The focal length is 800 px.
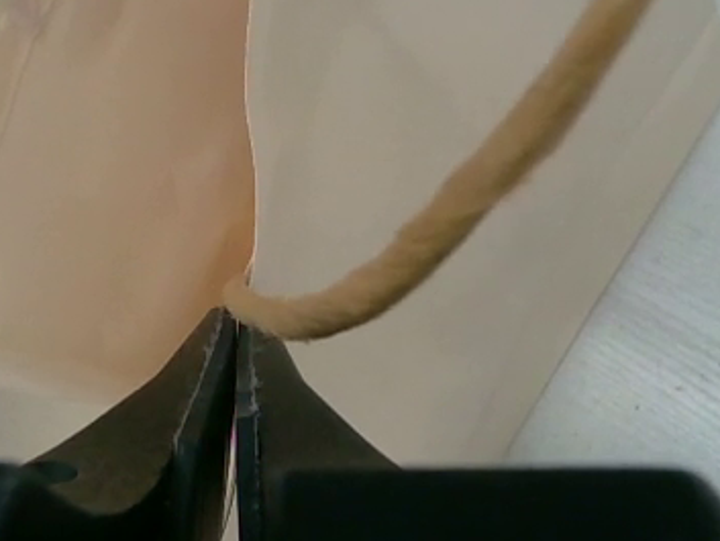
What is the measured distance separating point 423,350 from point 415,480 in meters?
0.251

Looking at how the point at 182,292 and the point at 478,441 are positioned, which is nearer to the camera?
the point at 182,292

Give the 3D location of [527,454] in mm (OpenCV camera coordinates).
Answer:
(80, 89, 401)

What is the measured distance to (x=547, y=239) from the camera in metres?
0.343

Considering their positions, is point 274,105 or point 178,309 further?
point 178,309

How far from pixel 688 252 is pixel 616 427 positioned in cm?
8.9

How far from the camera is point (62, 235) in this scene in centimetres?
25.7

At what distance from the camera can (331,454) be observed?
84 millimetres

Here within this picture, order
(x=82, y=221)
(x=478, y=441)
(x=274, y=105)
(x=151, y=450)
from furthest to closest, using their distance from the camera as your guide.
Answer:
(x=478, y=441) → (x=82, y=221) → (x=274, y=105) → (x=151, y=450)

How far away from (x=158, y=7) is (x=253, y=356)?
0.589ft

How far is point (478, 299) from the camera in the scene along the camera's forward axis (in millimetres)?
312

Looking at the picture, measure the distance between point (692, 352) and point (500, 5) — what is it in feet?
0.767

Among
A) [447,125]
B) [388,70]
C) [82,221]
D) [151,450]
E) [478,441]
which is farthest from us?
[478,441]

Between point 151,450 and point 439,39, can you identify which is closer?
point 151,450

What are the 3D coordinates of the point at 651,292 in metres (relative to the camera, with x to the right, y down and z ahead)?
(0.137, 0.010, 0.396)

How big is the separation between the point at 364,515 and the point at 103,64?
24.2 centimetres

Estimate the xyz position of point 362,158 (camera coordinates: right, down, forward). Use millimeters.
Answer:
(0, -26, 187)

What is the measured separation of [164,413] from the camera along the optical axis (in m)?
0.094

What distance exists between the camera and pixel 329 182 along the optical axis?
7.01 inches

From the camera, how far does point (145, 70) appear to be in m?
0.263

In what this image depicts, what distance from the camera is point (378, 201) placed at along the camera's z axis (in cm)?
19.7

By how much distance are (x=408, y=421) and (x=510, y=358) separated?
0.087 meters

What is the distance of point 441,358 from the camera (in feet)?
0.985
